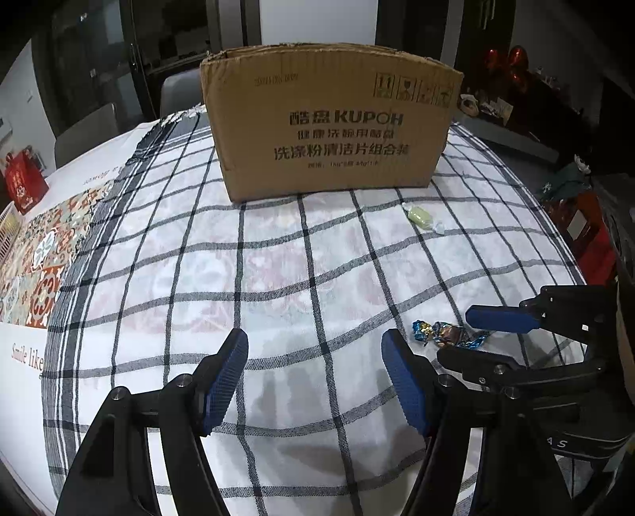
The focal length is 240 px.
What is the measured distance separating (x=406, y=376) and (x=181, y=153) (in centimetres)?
42.0

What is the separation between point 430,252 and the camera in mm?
210

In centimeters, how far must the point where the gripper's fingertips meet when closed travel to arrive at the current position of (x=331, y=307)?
5.2

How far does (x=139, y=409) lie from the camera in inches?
2.35

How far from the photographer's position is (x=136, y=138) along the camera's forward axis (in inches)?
16.03

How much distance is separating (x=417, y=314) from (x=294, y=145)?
175 mm

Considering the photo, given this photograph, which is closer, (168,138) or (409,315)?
(409,315)

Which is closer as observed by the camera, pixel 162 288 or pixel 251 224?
pixel 162 288

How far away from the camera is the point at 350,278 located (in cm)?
19.4

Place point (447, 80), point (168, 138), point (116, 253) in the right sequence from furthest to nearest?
point (168, 138), point (116, 253), point (447, 80)

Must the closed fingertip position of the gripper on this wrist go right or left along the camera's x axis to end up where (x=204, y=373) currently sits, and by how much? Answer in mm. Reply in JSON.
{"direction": "left", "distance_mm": 41}

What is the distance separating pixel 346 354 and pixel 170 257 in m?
0.181

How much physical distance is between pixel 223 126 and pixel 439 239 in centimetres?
22.4

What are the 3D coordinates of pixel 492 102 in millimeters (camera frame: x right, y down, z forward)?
(1804, -1699, 1517)

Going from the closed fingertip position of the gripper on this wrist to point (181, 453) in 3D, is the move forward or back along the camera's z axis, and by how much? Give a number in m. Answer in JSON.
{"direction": "back", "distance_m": 0.087}

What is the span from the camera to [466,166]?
0.306m

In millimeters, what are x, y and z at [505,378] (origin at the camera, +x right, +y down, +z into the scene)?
(93, 53, 83)

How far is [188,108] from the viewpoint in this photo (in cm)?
48.1

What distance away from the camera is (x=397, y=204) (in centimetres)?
24.5

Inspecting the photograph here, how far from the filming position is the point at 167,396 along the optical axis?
6.4 cm

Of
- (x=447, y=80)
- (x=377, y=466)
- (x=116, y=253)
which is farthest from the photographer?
(x=116, y=253)

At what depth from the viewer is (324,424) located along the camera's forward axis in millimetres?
133

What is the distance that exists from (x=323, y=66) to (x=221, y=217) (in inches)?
6.79

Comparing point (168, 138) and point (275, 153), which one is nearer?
point (275, 153)

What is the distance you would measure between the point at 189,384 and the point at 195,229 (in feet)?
0.621

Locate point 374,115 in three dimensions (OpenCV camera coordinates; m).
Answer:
(0.053, -0.135, 0.178)

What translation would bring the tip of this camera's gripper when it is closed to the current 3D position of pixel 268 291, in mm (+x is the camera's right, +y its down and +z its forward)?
(-35, -18, 56)
